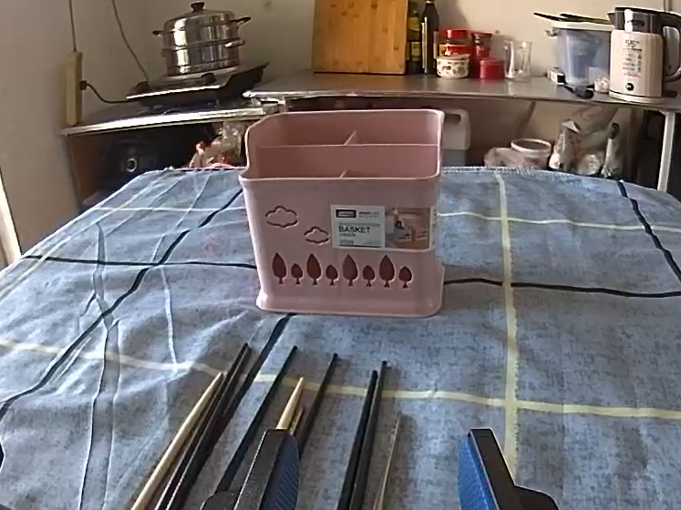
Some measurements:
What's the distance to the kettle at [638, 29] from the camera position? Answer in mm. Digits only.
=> 1126
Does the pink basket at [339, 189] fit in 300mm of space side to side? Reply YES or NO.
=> YES
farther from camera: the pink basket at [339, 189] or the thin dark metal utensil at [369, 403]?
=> pink basket
